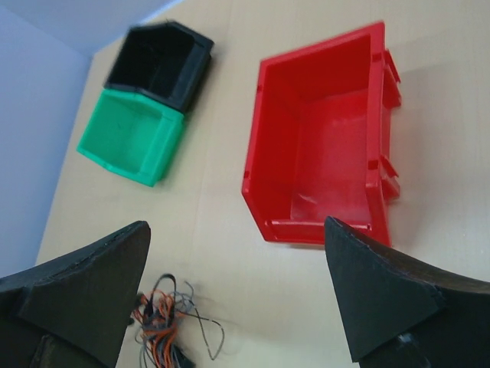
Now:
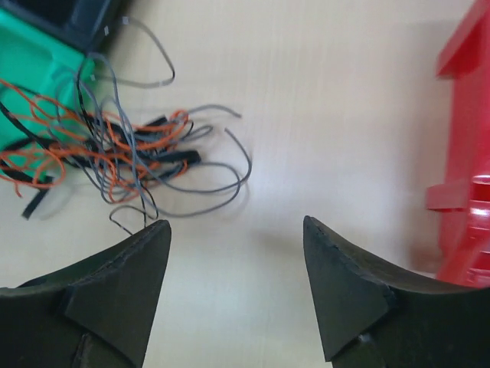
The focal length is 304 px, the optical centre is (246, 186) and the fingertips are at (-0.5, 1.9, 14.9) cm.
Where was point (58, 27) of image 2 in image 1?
[166, 99]
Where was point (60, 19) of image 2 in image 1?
[167, 94]
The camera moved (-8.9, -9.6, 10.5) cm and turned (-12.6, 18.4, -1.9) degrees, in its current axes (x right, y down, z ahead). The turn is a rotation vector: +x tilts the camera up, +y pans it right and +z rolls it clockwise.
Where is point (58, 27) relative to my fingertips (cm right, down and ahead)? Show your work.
Same point in image 1: (166, 99)
Lens distortion: small
Corrected for the turn = (166, 99) rotated by (12.6, -18.4, 1.9) degrees = (36, -8)
Parallax in y = -8 − 27 = -35 px
Pixels from centre = -8 − 186 = -194 px
Depth = (focal length × move down − pixels from centre × move ahead) / parallax = (304 × (-9.6) − (-194) × 10.5) / (-35) = (-2918.4 − (-2037)) / (-35) = -881.4 / (-35) = 25.2 cm
Right of the camera ≈ -15.9 cm
Down from the camera ≈ -13.4 cm
Offset = (right, down, depth) − fingertips = (-15.9, -13.4, 25.2) − (-0.5, 1.9, 14.9) = (-15.4, -15.3, 10.3) cm
Would closing now pinch that exact spot? no
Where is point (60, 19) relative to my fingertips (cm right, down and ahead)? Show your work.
Same point in image 1: (167, 94)
Lens distortion: small
Corrected for the turn = (167, 94) rotated by (12.6, -18.4, 1.9) degrees = (37, -14)
Parallax in y = -14 − 19 = -33 px
Pixels from centre = -14 − 186 = -200 px
Depth = (focal length × move down − pixels from centre × move ahead) / parallax = (304 × (-9.6) − (-200) × 10.5) / (-33) = (-2918.4 − (-2100)) / (-33) = -818.4 / (-33) = 24.8 cm
Right of the camera ≈ -15.4 cm
Down from the camera ≈ -13.8 cm
Offset = (right, down, depth) − fingertips = (-15.4, -13.8, 24.8) − (-0.5, 1.9, 14.9) = (-14.9, -15.7, 9.9) cm
Would closing now pinch that exact spot? no
